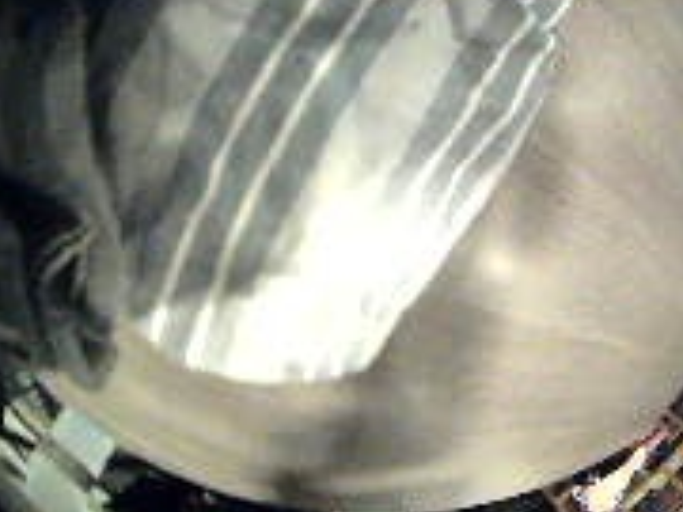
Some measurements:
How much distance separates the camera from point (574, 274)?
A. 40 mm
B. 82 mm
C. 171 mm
C. 171 mm
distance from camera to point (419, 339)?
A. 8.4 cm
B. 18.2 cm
B. 18.2 cm
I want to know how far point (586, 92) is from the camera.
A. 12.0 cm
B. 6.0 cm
A. 12.0 cm
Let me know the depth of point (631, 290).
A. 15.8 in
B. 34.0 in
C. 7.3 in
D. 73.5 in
C. 7.3 in
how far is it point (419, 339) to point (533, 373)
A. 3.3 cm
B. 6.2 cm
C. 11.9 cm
C. 11.9 cm
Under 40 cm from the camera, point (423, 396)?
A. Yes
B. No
A. Yes
